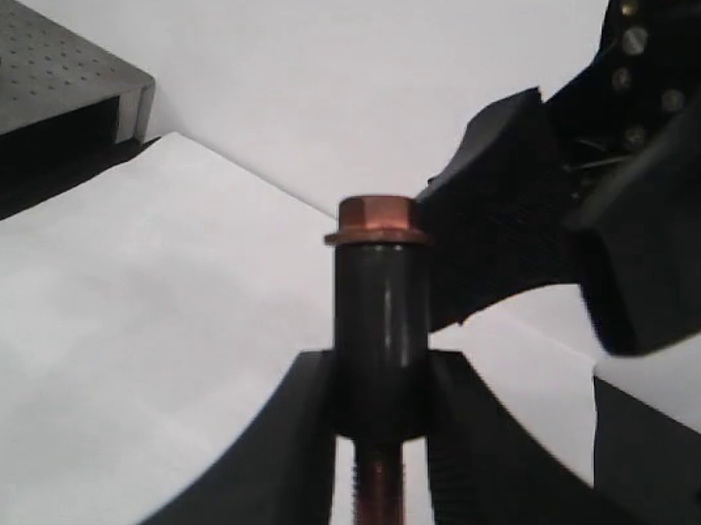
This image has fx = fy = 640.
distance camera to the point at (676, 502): 0.620 meters
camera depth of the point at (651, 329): 0.118 meters
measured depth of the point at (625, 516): 0.069 meters
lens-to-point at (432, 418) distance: 0.107 meters
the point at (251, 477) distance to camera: 0.078 meters
